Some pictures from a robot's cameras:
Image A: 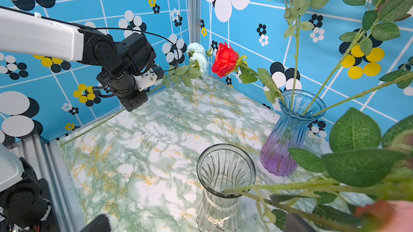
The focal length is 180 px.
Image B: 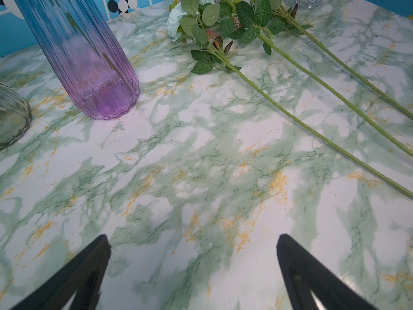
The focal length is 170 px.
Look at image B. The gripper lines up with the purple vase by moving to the left.
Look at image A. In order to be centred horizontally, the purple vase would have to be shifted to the left.
